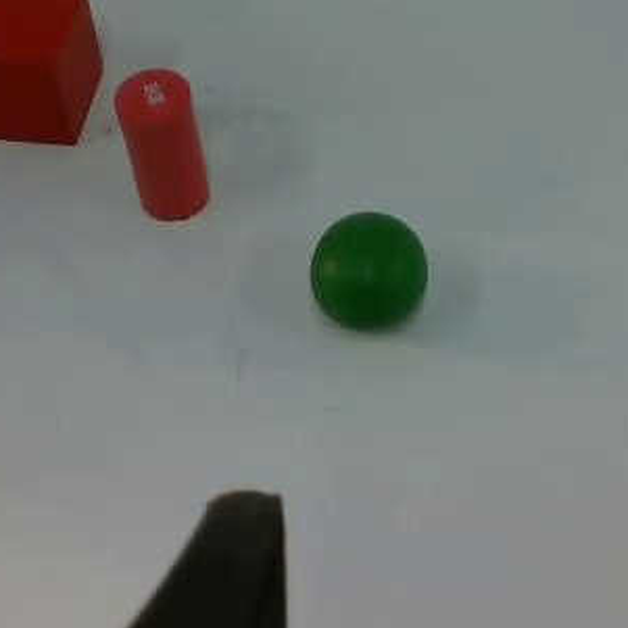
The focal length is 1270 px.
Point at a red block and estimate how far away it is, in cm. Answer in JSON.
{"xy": [17, 53], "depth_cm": 50.1}
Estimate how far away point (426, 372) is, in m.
0.452
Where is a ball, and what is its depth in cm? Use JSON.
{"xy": [370, 261], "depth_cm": 44.5}
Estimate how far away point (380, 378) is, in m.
0.450
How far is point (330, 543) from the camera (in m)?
0.410
